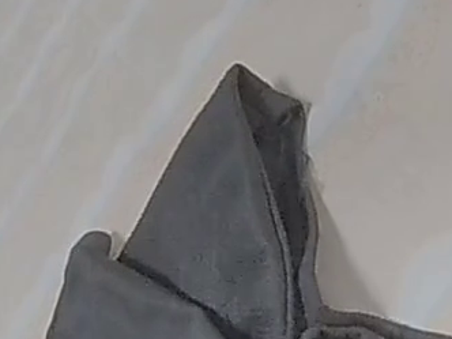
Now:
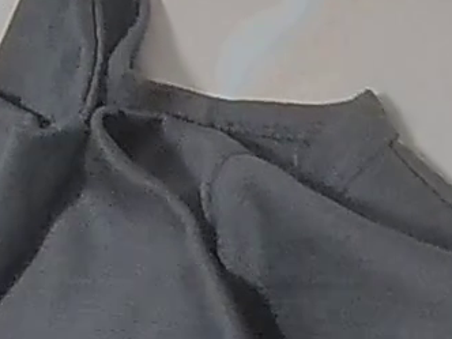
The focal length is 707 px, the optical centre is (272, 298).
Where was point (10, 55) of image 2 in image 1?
[154, 231]
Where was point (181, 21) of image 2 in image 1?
[350, 227]
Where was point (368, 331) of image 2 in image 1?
out of view
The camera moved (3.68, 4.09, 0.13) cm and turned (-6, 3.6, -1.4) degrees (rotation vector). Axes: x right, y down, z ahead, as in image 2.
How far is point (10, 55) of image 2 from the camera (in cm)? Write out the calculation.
In image 1: (154, 231)
Lens distortion: too large to triangulate
Estimated depth ≈ 22.8 cm
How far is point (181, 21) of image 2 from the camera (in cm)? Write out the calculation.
In image 1: (350, 227)
Lens distortion: too large to triangulate
Estimated depth ≈ 19.5 cm
